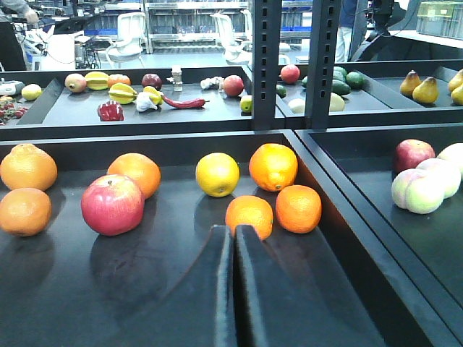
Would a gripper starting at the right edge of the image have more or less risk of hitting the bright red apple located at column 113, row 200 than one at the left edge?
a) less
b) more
a) less
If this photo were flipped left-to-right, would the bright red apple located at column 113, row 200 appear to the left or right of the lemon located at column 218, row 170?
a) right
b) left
a) right
